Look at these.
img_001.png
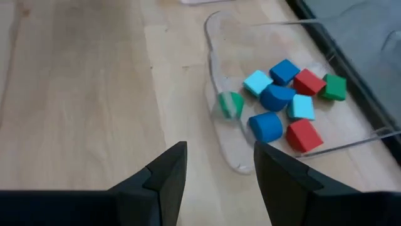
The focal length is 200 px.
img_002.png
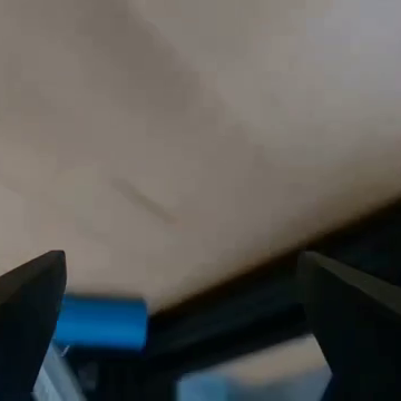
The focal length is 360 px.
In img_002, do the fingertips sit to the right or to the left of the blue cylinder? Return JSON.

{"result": "right"}

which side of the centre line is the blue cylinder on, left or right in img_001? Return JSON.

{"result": "right"}

